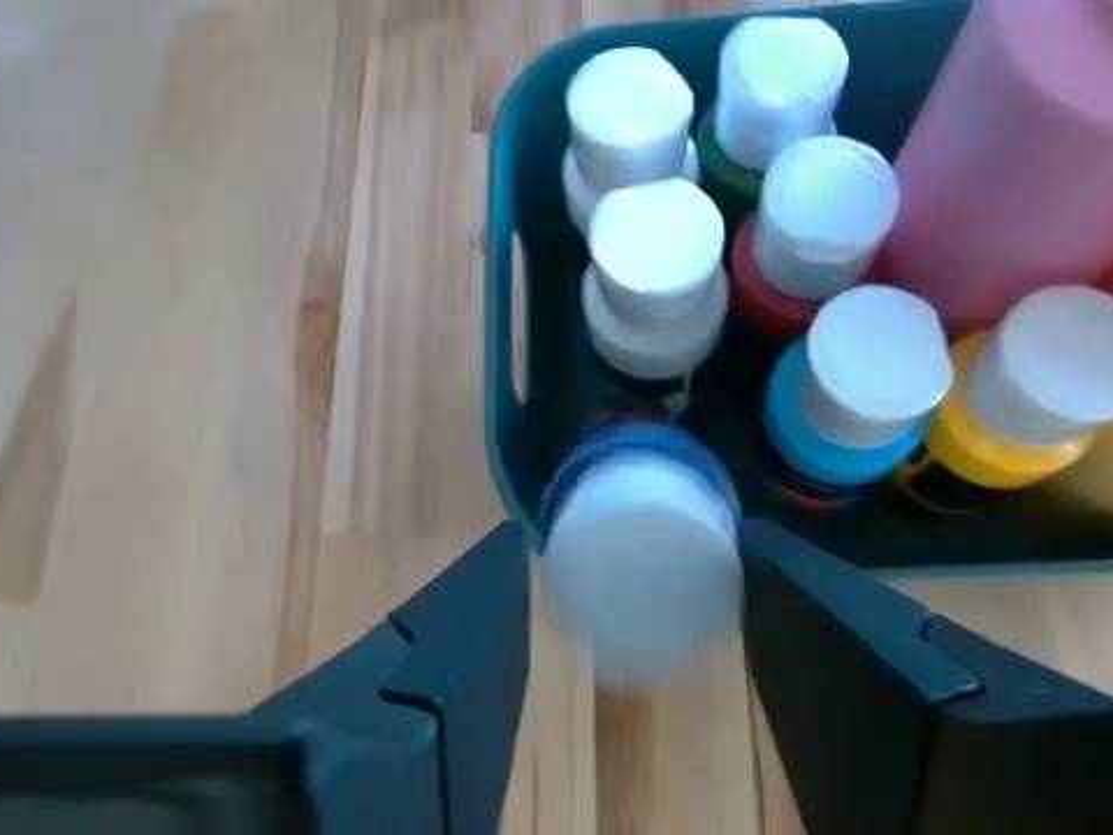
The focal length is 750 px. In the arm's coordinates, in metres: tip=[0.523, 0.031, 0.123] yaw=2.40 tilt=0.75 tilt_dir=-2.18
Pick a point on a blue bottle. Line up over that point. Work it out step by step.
Blue bottle: pixel (634, 532)
Spot straight below the gripper: (645, 546)
Offset right in the image ≈ -0.001 m
Offset up in the image ≈ -0.001 m
Image right, in the arm's axes = (cos(yaw), sin(yaw)) = (cos(2.40), sin(2.40)) = (-0.737, 0.675)
Image up, in the arm's axes = (-sin(yaw), cos(yaw)) = (-0.675, -0.737)
Move = offset right × image right + offset up × image up = -0.001 × (-0.737, 0.675) + (-0.001) × (-0.675, -0.737) = (0.001, 0.000) m
New position = tip + move = (0.523, 0.031) + (0.001, 0.000) = (0.524, 0.031) m
Distance to move = √(0.001² + 0.000²) = 0.001 m
Lined up before moving (within 0.02 m)? 0.001 < 0.02, so yes
